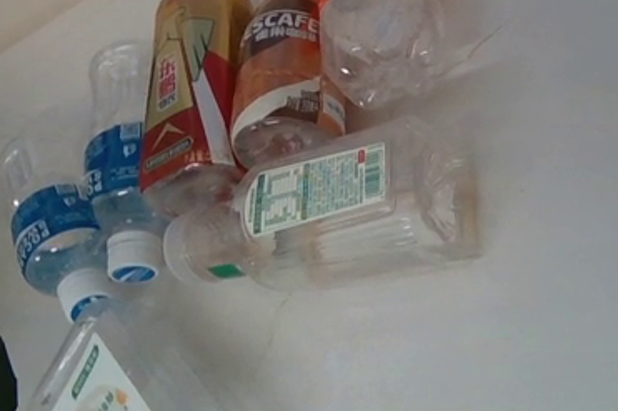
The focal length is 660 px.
If a crop box centered on the white label located at 304,192 were slid until it was centered on the blue label located at 112,153, would it slide left or right? Answer: left
Pushing the blue label located at 112,153 leftward: does that bring it nearer the image centre? Answer: no
Turn the image a quarter turn counterclockwise. Which of the blue label located at 112,153 or the blue-labelled bottle located at 119,72 would then be further left? Answer: the blue-labelled bottle
Which way does the blue-labelled bottle located at 119,72 slide in the picture if it's pulled toward the white label located at 304,192, right or left? Answer: right
